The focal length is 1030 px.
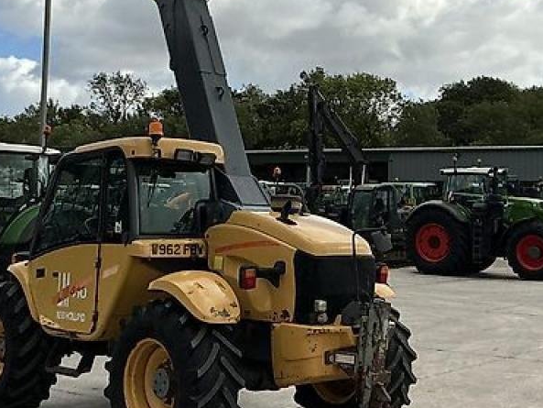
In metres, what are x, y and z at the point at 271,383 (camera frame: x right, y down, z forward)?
(0.00, 1.14, 6.66)

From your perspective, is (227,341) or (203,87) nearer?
(227,341)

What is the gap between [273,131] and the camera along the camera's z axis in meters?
70.3

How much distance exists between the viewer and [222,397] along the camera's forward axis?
6174 millimetres

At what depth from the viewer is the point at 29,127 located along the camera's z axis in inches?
2841

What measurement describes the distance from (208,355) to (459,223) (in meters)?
16.2

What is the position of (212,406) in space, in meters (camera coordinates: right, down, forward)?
(-0.34, 1.18, 6.14)

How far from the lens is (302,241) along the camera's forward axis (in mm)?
6563

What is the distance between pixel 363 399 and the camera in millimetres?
6633

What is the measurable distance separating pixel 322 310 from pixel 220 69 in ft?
19.9

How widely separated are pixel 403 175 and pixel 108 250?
148ft

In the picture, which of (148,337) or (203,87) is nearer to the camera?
(148,337)

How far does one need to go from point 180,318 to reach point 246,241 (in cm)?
70

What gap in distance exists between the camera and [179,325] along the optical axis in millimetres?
6295

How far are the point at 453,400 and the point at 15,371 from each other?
3.50 m

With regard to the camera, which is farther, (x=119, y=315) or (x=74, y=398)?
(x=74, y=398)

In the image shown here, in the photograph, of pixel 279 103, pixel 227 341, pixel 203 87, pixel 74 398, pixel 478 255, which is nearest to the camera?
pixel 227 341

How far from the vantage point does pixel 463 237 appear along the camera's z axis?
21.7 metres

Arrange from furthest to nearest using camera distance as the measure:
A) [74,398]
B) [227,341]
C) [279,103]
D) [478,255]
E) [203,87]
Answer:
1. [279,103]
2. [478,255]
3. [203,87]
4. [74,398]
5. [227,341]

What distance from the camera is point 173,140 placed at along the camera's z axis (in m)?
7.28

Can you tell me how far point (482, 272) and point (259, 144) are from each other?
48.4 meters

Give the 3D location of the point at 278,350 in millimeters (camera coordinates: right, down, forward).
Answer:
(48, 911, 6511)

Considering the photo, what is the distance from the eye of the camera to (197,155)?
23.8ft
